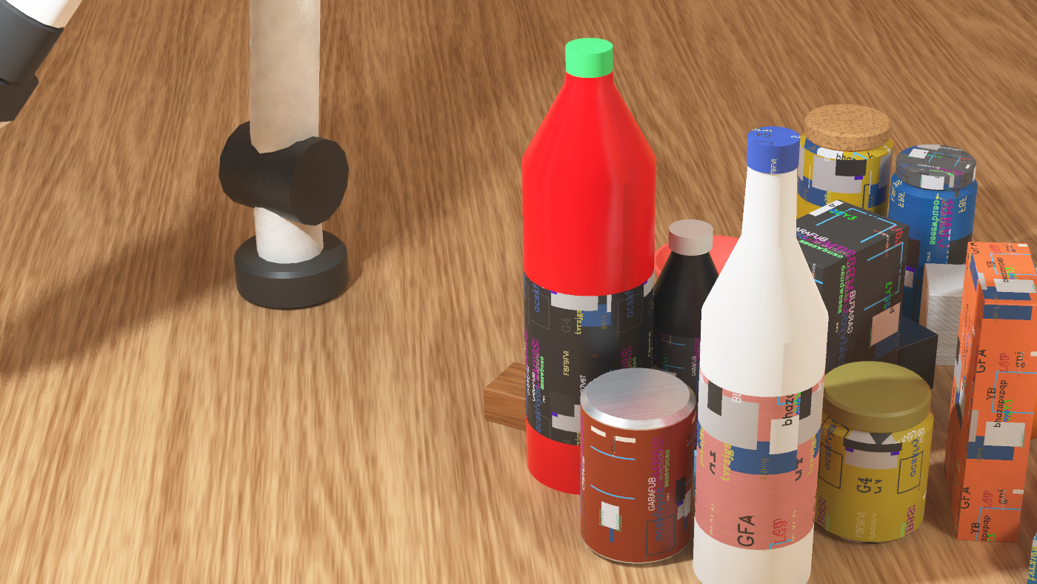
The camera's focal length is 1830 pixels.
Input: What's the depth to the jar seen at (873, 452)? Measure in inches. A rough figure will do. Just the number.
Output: 46
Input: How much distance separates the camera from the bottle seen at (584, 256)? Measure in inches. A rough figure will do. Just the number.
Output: 47
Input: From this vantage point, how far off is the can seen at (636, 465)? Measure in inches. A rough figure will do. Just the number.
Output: 45
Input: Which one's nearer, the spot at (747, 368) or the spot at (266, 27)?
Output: spot at (747, 368)
